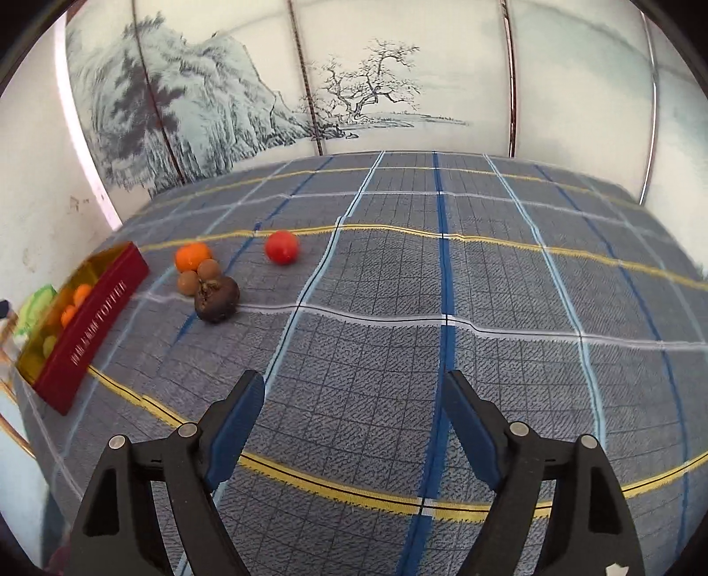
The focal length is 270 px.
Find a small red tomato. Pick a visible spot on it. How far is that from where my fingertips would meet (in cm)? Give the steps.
Where the fingertips would meet: pixel (354, 376), depth ≈ 12.9 cm
Small red tomato: pixel (281, 244), depth ≈ 23.2 cm
Ahead = object depth - fingertip depth = 23.2 - 12.9 = 10.3 cm
Right of the fingertips ≈ -6.3 cm
Down from the fingertips ≈ -8.6 cm
Total distance = √(ahead² + right² + down²) = √(10.3² + (-6.3)² + (-8.6)²) = 14.8 cm
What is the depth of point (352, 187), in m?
0.36
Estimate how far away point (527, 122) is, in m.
0.44
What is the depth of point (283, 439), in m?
0.13
